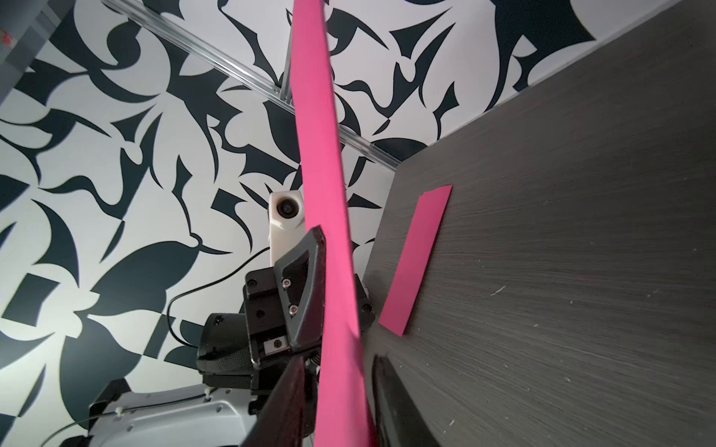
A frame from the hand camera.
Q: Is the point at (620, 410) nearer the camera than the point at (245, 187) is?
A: Yes.
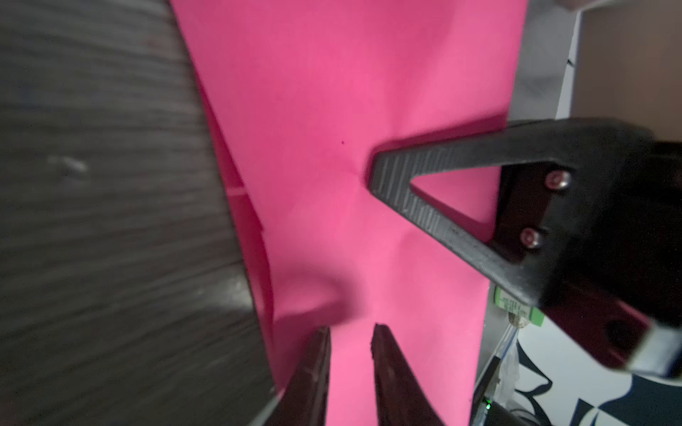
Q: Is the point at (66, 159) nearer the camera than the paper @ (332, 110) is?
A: Yes.
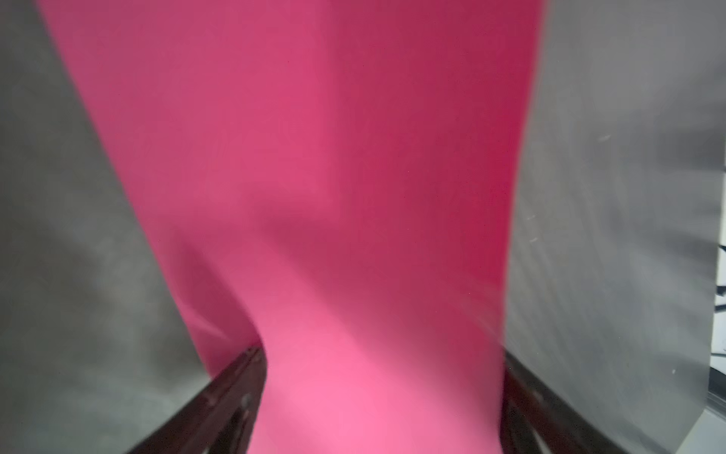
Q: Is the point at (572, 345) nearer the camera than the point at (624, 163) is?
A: No.
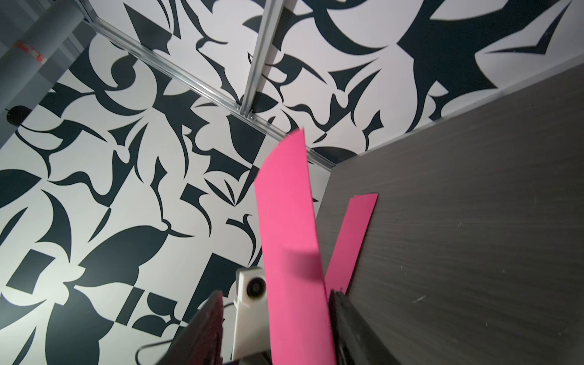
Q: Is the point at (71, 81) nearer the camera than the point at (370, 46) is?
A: No.
